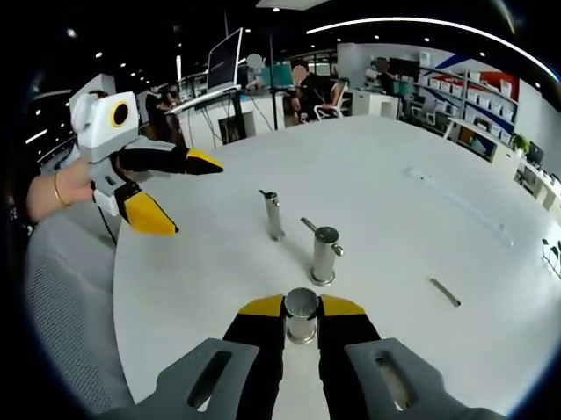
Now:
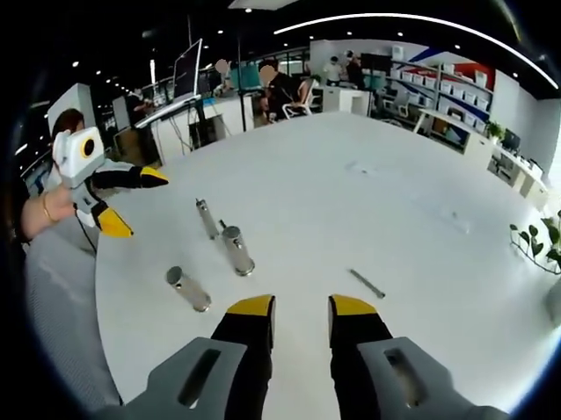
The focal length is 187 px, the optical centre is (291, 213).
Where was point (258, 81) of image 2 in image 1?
[291, 80]
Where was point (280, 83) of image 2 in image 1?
[312, 83]
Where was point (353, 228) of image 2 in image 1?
[424, 235]
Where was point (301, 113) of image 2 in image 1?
[331, 115]
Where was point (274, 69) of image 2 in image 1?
[306, 70]
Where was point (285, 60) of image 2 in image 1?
[312, 62]
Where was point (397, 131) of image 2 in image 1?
[434, 138]
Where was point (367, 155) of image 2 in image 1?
[418, 160]
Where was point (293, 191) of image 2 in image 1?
[358, 191]
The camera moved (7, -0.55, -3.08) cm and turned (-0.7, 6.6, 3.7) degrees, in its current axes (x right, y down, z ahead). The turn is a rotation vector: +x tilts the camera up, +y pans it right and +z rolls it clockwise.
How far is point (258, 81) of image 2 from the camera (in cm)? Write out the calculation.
Match in image 1: (291, 80)
Lens distortion: too large to triangulate
Estimated depth: about 143.5 cm
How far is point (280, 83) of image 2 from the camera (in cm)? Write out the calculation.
Match in image 1: (312, 83)
Lens distortion: too large to triangulate
Estimated depth: about 179.4 cm
